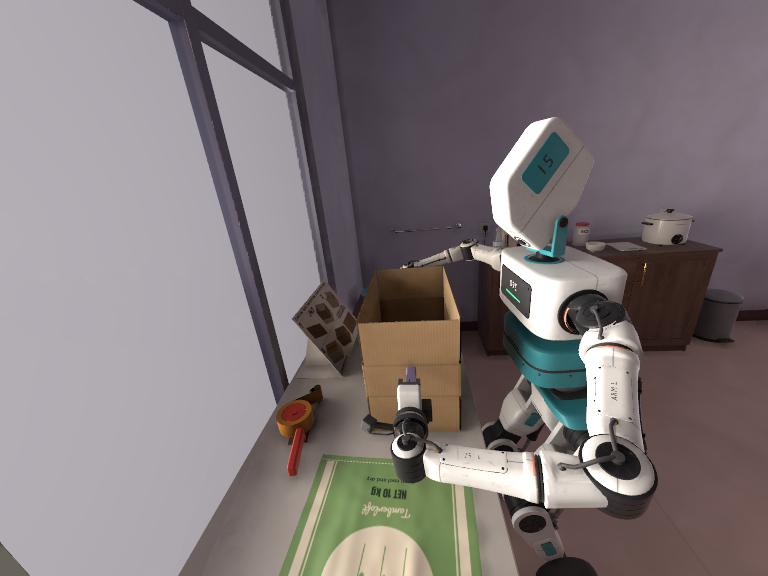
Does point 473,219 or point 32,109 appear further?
point 473,219

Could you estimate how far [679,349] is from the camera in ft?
7.612

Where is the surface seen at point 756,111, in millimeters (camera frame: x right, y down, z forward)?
(2589, -1227, 2077)

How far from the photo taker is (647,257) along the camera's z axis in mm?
2061

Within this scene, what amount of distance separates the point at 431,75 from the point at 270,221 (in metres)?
1.572

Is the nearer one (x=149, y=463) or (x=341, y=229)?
(x=149, y=463)

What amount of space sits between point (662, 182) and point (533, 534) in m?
2.651

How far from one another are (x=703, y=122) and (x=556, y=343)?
2.593 m

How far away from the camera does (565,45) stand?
2.042 m

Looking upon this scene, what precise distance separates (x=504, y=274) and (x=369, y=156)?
187.1 cm

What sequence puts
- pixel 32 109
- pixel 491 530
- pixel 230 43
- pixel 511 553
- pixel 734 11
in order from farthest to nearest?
pixel 734 11
pixel 230 43
pixel 32 109
pixel 491 530
pixel 511 553

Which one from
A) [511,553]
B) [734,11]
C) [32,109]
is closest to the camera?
[511,553]

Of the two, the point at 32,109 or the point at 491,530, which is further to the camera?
the point at 32,109

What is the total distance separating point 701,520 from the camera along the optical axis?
1272mm

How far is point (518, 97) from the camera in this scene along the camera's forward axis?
2.175m

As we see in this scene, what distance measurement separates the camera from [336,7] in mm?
2081

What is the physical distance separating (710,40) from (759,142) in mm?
818

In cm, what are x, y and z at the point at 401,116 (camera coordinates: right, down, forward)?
(13.4, -131.3, 228.9)

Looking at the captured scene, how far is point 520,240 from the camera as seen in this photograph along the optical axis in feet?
2.575

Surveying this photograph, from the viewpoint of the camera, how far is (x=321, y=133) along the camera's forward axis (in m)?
1.800

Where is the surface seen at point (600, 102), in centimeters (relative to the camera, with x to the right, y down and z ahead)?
(155.1, -132.9, 214.1)

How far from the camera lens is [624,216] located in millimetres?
2402

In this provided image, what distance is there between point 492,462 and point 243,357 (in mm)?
1432
